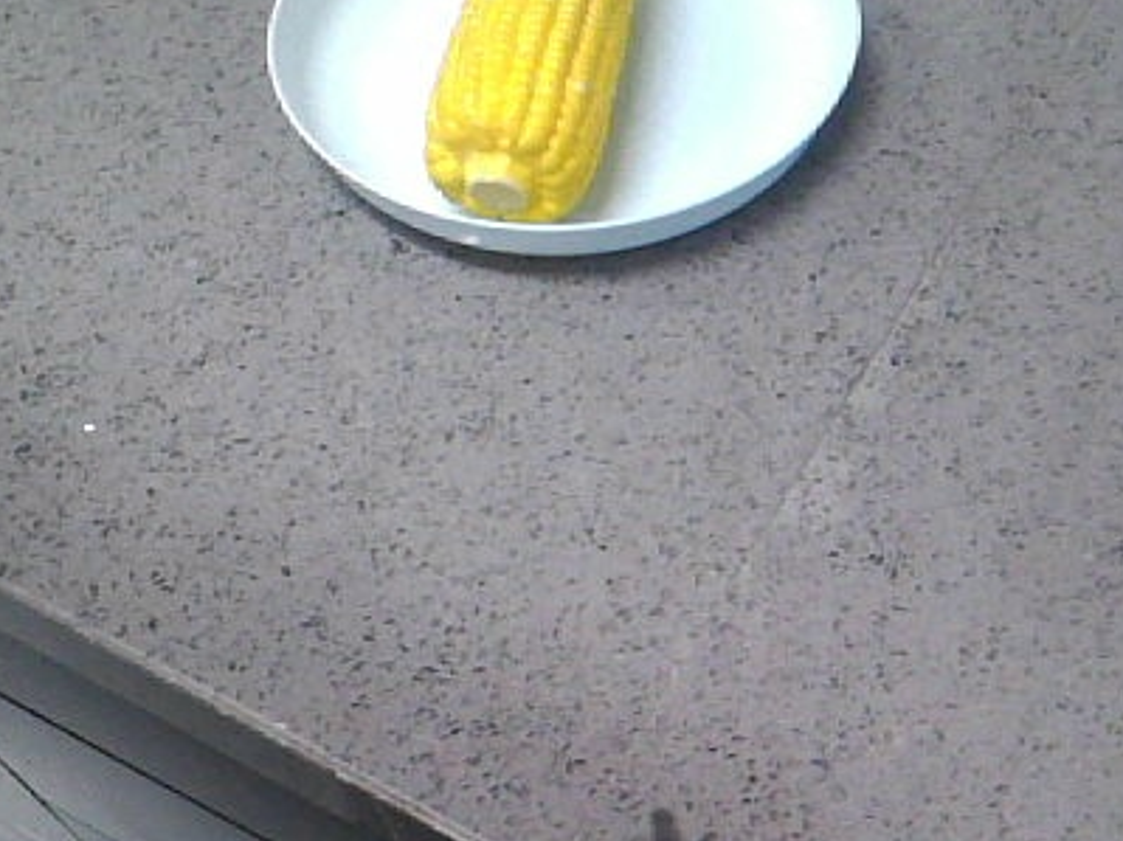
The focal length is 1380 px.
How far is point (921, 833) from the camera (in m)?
0.314
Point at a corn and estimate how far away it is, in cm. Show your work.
Position in the image: (524, 88)
Edges: (449, 56), (614, 93)
Span in the image = √((614 - 449)² + (93 - 56)²) = 169 px
Physical span ≈ 4.7 cm
Depth = focal length × physical span / span in the image = 1380 × 4.7 / 169 = 38.4 cm
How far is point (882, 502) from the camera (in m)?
0.362
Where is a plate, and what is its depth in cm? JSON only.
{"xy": [744, 43], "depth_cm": 45.1}
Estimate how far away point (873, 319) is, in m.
0.394
